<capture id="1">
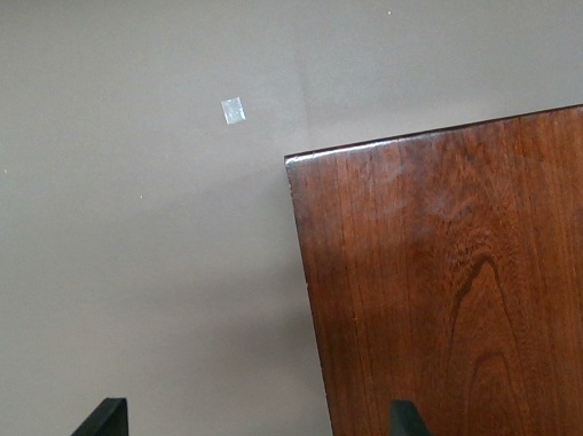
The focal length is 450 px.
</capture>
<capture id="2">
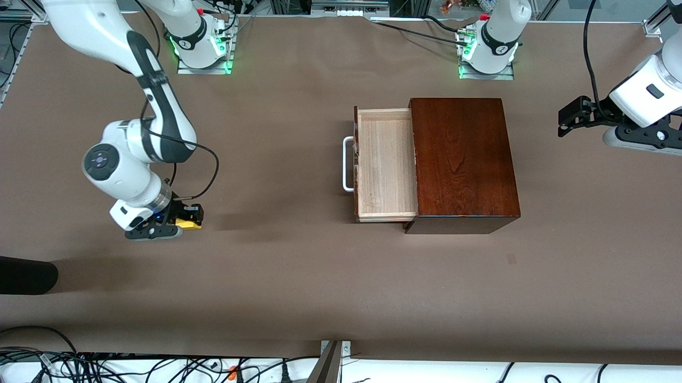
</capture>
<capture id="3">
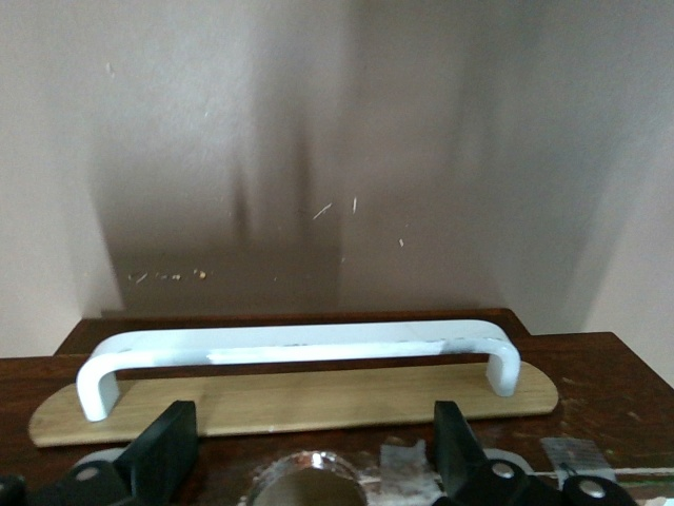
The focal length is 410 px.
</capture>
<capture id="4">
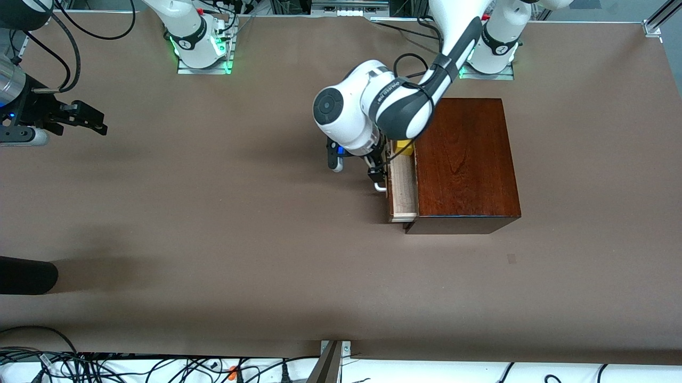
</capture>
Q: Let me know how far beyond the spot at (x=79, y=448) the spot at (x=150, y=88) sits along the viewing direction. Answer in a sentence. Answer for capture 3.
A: The depth of the spot at (x=150, y=88) minus the depth of the spot at (x=79, y=448) comes out to 7.6 centimeters.
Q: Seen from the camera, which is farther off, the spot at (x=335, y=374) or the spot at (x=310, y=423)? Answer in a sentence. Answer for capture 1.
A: Seen from the camera, of the spot at (x=335, y=374) and the spot at (x=310, y=423) the further one is the spot at (x=310, y=423).
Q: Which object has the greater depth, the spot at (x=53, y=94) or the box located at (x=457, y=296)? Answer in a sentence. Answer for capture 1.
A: As for the spot at (x=53, y=94) and the box located at (x=457, y=296), the farther away is the spot at (x=53, y=94).
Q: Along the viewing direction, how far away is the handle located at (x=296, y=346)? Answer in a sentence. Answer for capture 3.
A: Looking through the camera, the handle located at (x=296, y=346) is about 16.1 centimeters away.
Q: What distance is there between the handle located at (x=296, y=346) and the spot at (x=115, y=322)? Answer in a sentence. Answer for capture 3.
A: As the crow flies, the handle located at (x=296, y=346) to the spot at (x=115, y=322) is 21.4 centimeters.
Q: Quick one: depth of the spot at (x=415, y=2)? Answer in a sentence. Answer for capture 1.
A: The z-distance from the camera to the spot at (x=415, y=2) is 56.5 centimeters.
